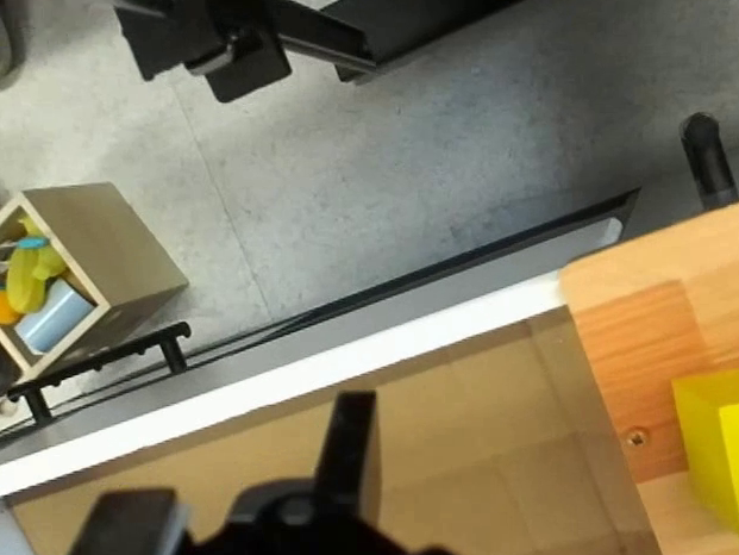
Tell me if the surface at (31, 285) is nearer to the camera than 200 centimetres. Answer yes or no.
Yes
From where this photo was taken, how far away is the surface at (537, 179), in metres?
Estimated at 0.866 metres.
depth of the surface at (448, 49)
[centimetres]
That's 87.6 centimetres.
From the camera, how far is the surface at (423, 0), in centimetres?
84.0 centimetres, roughly.
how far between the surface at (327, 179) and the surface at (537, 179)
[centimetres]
Just about 22.3 centimetres.
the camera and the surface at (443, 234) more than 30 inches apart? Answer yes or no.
Yes
